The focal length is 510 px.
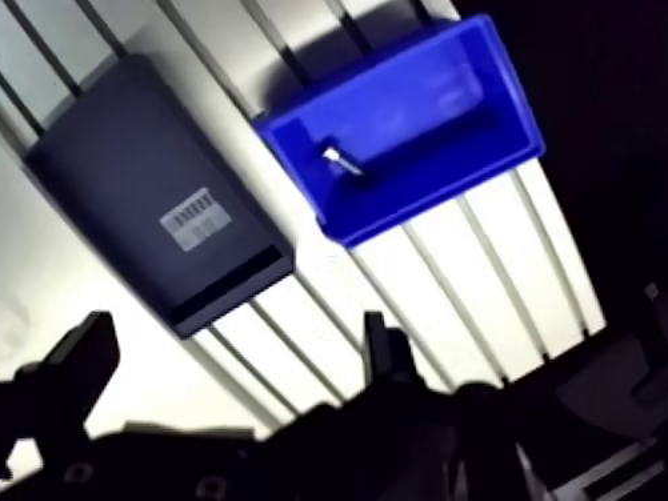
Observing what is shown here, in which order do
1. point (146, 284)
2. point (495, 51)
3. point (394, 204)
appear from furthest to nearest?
point (146, 284) → point (394, 204) → point (495, 51)

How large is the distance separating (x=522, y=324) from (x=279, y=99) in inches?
12.07

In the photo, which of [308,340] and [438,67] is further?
[308,340]

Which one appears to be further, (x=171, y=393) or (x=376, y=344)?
(x=171, y=393)

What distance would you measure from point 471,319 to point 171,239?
0.283m

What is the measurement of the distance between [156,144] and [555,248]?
35.3 cm

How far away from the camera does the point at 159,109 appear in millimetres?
362

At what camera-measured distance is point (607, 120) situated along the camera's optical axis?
4.315 feet

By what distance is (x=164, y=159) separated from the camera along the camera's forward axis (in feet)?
1.247

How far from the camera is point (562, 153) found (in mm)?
1348

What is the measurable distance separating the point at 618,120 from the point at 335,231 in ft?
4.349

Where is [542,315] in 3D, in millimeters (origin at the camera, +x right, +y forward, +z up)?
(203, 467, -62)

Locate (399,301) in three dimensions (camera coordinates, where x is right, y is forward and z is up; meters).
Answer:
(0.058, 0.452, -0.046)

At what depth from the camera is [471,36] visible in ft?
1.039

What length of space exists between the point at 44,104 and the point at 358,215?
271mm

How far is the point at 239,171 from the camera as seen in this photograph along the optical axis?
0.394m

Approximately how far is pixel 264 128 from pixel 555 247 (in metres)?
0.282

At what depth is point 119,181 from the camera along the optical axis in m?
0.386

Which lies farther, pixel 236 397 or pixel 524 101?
pixel 236 397

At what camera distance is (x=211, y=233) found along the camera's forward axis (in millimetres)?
409

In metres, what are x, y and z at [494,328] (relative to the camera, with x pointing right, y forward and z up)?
(0.153, 0.470, -0.074)

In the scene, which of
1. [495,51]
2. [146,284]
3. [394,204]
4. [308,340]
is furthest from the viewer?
[308,340]

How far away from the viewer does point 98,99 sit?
0.352 metres
